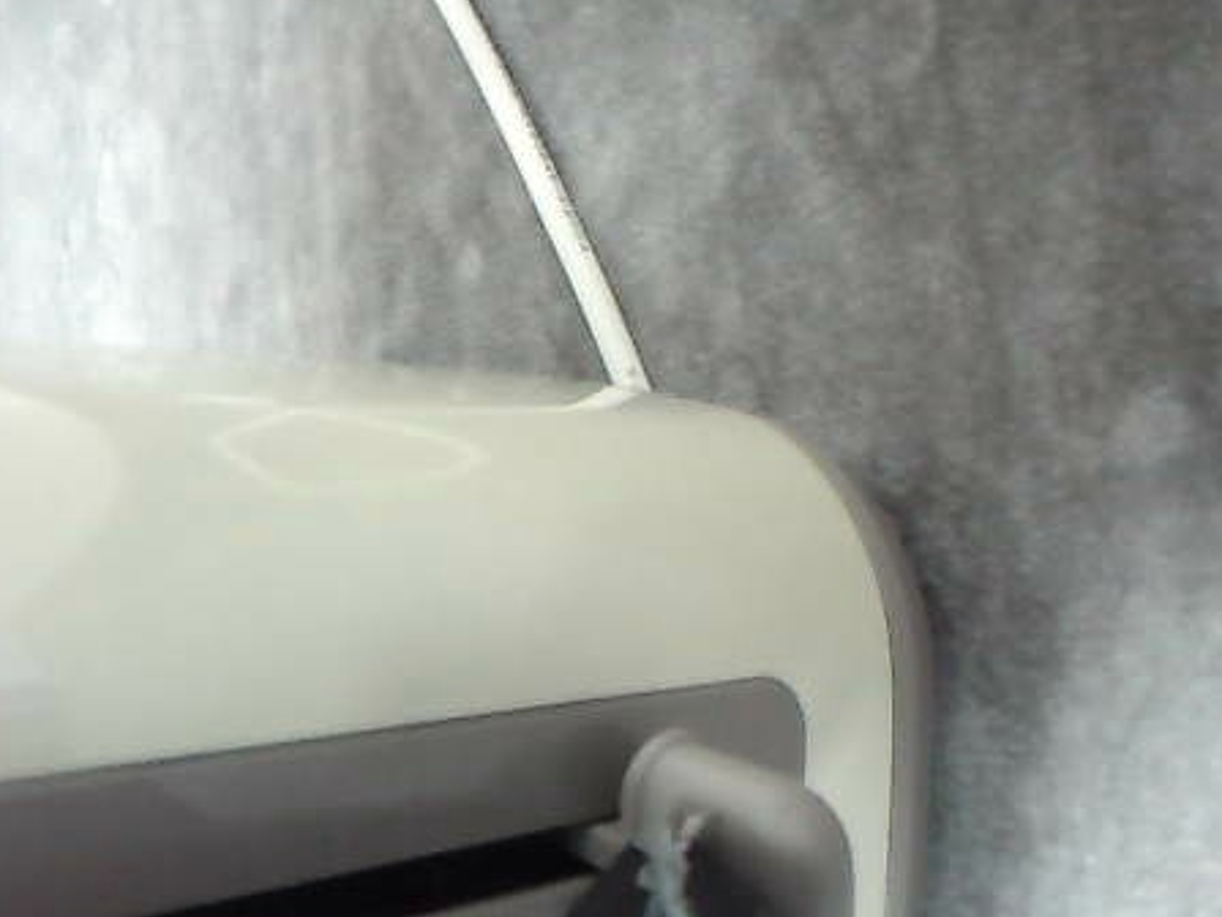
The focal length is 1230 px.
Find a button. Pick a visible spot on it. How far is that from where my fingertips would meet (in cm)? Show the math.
Where the fingertips would meet: pixel (685, 866), depth ≈ 13.4 cm
Button: pixel (735, 811), depth ≈ 13.9 cm
Ahead = object depth - fingertip depth = 13.9 - 13.4 = 0.5 cm
Right of the fingertips ≈ 0.6 cm
Down from the fingertips ≈ -0.5 cm
Distance = √(ahead² + right² + down²) = √(0.5² + 0.6² + (-0.5)²) = 0.9 cm
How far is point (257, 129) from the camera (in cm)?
36.9
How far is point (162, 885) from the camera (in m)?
0.12
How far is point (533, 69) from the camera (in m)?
0.26
